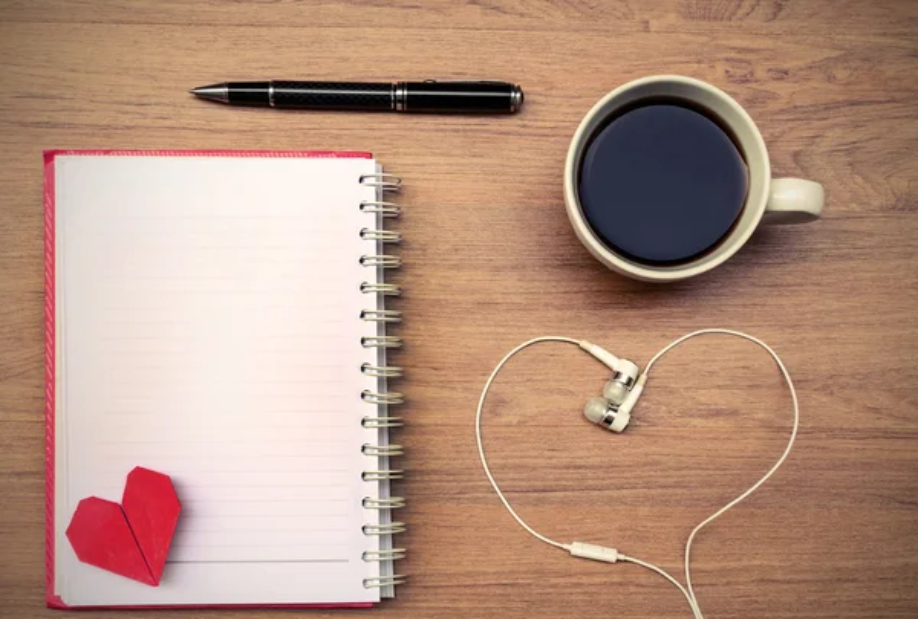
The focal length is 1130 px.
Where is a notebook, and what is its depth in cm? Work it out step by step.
Pixel: (225, 369)
Edges: (188, 152), (262, 604)
Span in pixels = √((262 - 188)² + (604 - 152)²) = 458 px
True span ≈ 20.4 cm
Distance = focal length × true span / span in pixels = 1130 × 20.4 / 458 = 50.3 cm
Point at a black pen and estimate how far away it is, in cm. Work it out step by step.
Pixel: (369, 95)
Edges: (192, 92), (522, 98)
Span in pixels = √((522 - 192)² + (98 - 92)²) = 330 px
True span ≈ 14.9 cm
Distance = focal length × true span / span in pixels = 1130 × 14.9 / 330 = 51.0 cm
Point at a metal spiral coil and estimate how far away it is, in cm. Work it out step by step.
Pixel: (381, 375)
Edges: (378, 173), (384, 586)
Span in pixels = √((384 - 378)² + (586 - 173)²) = 413 px
True span ≈ 18.4 cm
Distance = focal length × true span / span in pixels = 1130 × 18.4 / 413 = 50.3 cm
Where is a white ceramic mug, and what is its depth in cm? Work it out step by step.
Pixel: (751, 149)
Edges: (568, 152), (822, 204)
Span in pixels = √((822 - 568)² + (204 - 152)²) = 259 px
True span ≈ 10.8 cm
Distance = focal length × true span / span in pixels = 1130 × 10.8 / 259 = 47.1 cm
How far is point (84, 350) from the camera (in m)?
0.503
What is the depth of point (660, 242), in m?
0.479
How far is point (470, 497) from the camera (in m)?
0.510
